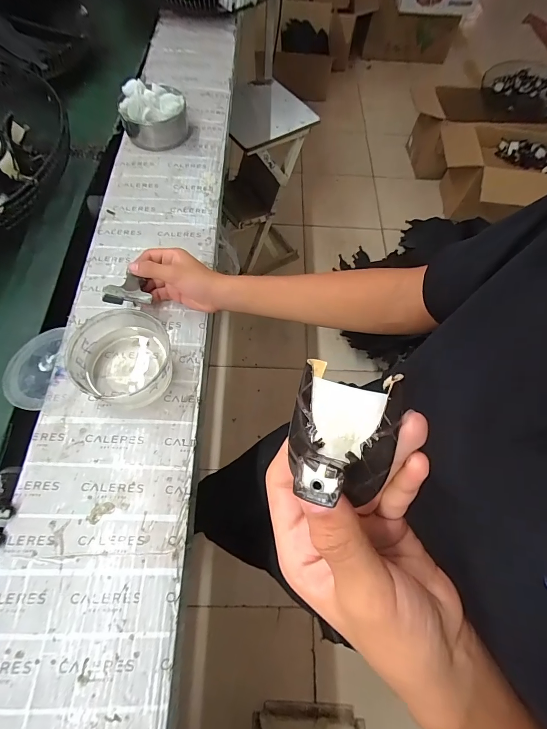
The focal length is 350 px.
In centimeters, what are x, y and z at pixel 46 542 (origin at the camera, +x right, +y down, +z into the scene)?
(-24.6, 19.4, 37.9)

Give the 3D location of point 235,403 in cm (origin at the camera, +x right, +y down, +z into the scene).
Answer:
(-14.6, 15.2, 134.7)

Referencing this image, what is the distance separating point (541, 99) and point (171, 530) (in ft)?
8.69

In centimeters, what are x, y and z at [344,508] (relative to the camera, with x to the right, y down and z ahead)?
(3.0, 6.0, 14.6)

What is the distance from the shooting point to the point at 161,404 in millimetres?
451

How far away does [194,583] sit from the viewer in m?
1.08

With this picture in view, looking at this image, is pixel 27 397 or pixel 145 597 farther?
pixel 27 397

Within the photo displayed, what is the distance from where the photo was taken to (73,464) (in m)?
0.41

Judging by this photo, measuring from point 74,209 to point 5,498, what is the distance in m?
0.48

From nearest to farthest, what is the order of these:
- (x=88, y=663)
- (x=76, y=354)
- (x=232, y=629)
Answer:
(x=88, y=663) → (x=76, y=354) → (x=232, y=629)

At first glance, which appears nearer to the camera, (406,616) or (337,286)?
(406,616)

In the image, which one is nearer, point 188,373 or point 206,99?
point 188,373

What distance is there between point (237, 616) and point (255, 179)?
62.62 inches

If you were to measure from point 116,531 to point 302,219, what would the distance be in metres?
1.73

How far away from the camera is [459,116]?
183.7 cm

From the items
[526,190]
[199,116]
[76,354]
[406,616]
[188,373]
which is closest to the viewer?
[406,616]

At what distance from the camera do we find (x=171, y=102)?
610 millimetres

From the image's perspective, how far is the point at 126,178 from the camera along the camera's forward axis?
635mm

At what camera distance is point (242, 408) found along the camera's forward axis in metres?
1.34

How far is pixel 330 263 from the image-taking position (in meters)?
1.76

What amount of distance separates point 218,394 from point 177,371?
0.88m

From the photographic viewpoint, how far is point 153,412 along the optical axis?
0.45m

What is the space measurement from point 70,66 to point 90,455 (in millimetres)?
901
